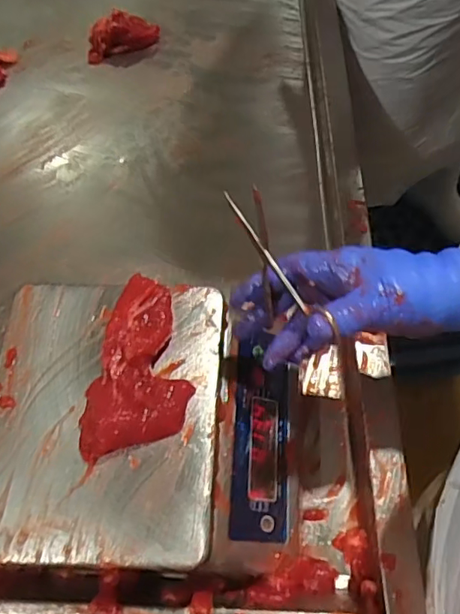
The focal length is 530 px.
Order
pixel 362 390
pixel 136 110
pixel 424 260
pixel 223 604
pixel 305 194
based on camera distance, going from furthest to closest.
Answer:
1. pixel 136 110
2. pixel 305 194
3. pixel 362 390
4. pixel 223 604
5. pixel 424 260

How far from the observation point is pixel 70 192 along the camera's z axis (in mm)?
678

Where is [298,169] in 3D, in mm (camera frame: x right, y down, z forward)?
(86, -174, 663)

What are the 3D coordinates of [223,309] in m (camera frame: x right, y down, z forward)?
(-0.005, 0.002, 0.472)

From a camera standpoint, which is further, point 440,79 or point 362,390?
point 440,79

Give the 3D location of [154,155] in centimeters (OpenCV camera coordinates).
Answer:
(-9.8, -20.0, 69.7)

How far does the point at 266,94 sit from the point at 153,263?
0.309 m

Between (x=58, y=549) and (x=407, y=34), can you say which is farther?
(x=407, y=34)

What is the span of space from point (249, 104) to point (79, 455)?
531 millimetres

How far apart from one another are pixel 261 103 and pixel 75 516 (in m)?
0.575

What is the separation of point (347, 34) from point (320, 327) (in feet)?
1.961

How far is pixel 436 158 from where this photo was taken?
99.8 cm

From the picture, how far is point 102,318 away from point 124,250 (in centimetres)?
18.3

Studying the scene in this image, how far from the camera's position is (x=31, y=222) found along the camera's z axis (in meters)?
0.662

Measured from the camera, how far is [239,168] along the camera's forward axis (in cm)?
69.2

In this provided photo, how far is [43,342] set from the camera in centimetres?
46.6

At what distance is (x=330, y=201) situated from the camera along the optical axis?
0.617 metres

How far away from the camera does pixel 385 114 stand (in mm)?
820

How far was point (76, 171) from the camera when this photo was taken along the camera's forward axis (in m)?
0.697

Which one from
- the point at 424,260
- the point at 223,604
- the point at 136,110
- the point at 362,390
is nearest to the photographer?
the point at 424,260

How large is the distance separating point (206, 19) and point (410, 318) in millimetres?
649

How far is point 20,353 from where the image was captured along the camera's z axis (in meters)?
0.462

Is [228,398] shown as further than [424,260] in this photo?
Yes
